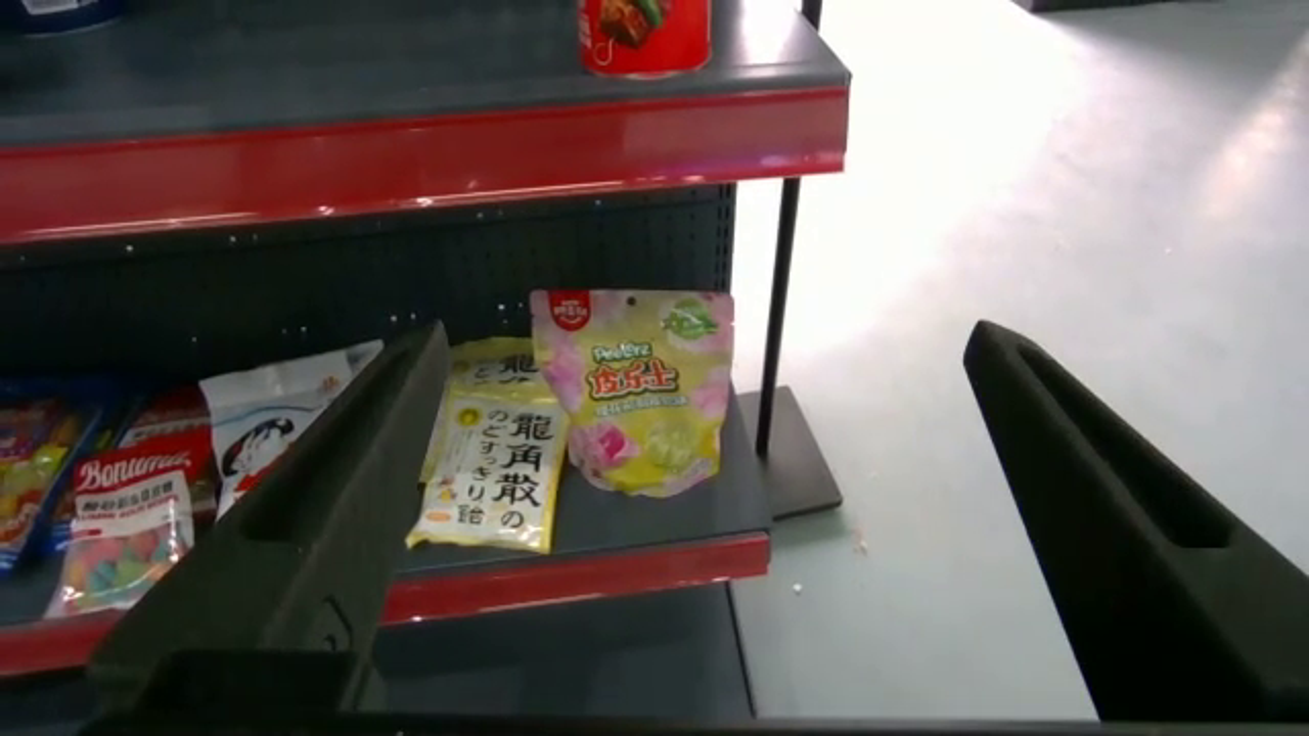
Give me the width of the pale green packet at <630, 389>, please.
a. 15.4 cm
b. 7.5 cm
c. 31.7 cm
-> a
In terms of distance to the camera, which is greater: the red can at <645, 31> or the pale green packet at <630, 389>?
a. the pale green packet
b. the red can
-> a
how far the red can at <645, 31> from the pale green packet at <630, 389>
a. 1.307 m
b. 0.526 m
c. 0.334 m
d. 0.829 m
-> c
